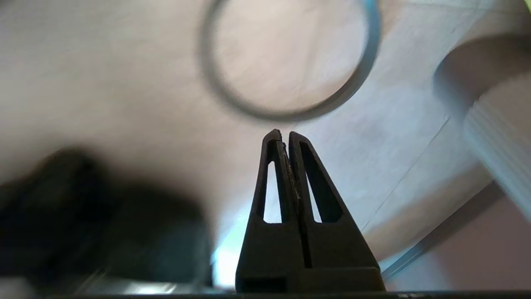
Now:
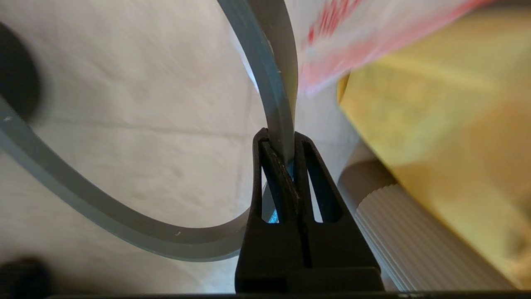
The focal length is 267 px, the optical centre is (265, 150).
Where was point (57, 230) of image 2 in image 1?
[99, 122]
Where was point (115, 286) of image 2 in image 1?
[168, 178]
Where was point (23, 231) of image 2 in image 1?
[62, 122]
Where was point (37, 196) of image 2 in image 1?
[66, 81]
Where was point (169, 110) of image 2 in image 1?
out of view
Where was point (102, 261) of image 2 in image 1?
[152, 154]
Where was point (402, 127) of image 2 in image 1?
out of view
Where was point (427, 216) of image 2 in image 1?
out of view
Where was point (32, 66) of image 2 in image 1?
out of view
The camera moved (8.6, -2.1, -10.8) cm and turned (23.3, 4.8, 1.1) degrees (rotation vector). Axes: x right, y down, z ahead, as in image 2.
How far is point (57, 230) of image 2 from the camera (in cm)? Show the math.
In image 1: (99, 122)
Lens distortion: small
Without the rotation = (99, 122) rotated by (-23.3, -4.8, -1.1) degrees = (58, 239)
Disparity in y = 239 - 230 = 9 px, too small to triangulate
Estimated depth ≈ 51.7 cm
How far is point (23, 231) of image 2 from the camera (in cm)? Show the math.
In image 1: (62, 122)
Lens distortion: small
Without the rotation = (62, 122) rotated by (-23.3, -4.8, -1.1) degrees = (14, 240)
Disparity in x = 14 - 23 = -9 px, too small to triangulate
Estimated depth ≈ 50.4 cm
